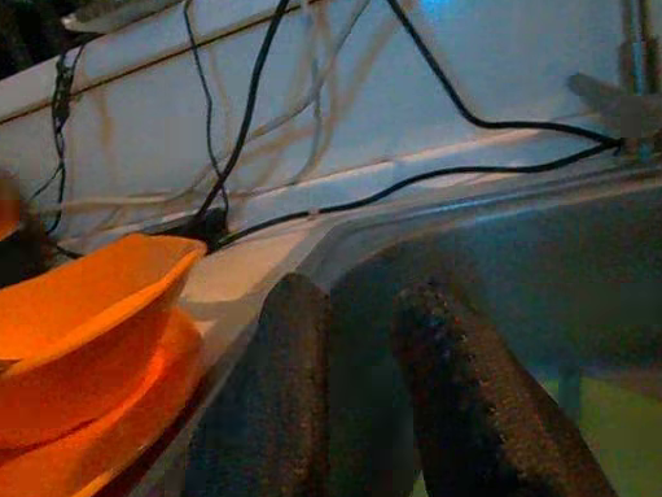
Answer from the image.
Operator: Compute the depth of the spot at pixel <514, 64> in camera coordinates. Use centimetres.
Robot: It's about 43.9 cm away.
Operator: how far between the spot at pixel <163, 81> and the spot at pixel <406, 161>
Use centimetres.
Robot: Roughly 26.4 cm.
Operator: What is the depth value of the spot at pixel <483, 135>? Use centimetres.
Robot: It's about 46.9 cm away.
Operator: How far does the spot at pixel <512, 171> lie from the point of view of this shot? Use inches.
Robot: Depth: 17.9 in.
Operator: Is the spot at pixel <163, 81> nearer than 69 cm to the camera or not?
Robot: yes
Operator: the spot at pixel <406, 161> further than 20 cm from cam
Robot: yes
